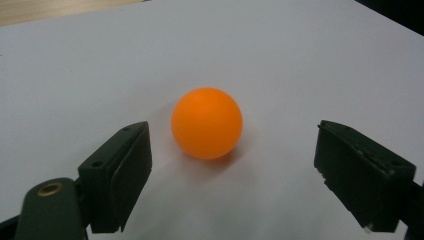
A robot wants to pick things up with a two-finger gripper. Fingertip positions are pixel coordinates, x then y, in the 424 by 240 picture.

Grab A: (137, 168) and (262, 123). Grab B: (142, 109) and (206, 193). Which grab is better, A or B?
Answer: A

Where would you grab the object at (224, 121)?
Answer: [[170, 104], [233, 185]]

